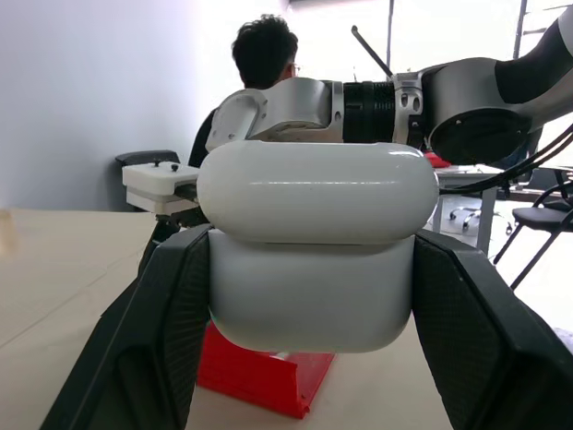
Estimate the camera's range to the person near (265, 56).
In this image, the depth of the person near (265, 56) is roughly 94.1 centimetres.

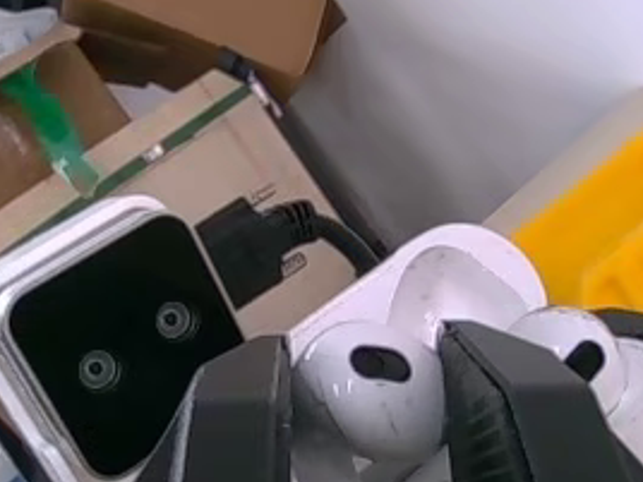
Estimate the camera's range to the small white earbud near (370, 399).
In this image, the depth of the small white earbud near (370, 399) is roughly 9.3 centimetres.

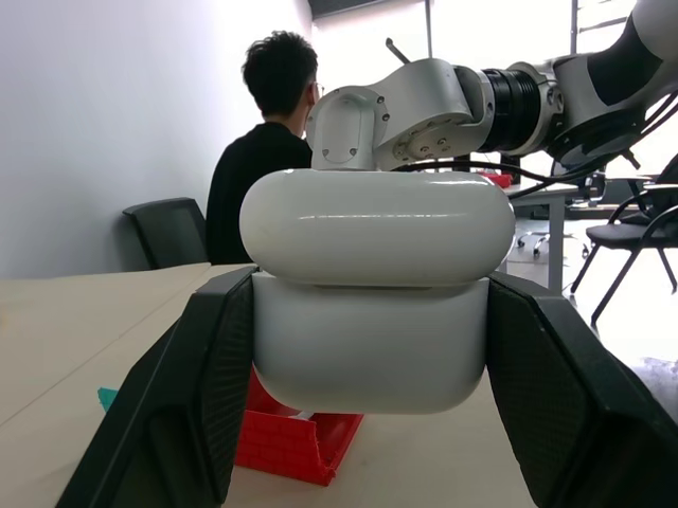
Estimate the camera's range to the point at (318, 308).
In this image, the depth of the point at (318, 308) is roughly 8.6 centimetres.

